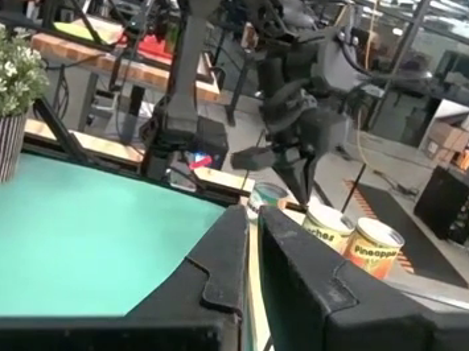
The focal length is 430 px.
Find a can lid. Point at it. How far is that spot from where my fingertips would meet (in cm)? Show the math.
Where the fingertips would meet: at (261, 229), depth ≈ 10.9 cm
Can lid: at (371, 226), depth ≈ 61.1 cm
Ahead = object depth − fingertip depth = 61.1 − 10.9 = 50.2 cm
Right of the fingertips ≈ 20.7 cm
Down from the fingertips ≈ 8.2 cm
Total distance = √(ahead² + right² + down²) = √(50.2² + 20.7² + 8.2²) = 54.9 cm
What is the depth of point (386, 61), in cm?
463.6
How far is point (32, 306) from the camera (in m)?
0.459
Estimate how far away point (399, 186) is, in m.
4.256
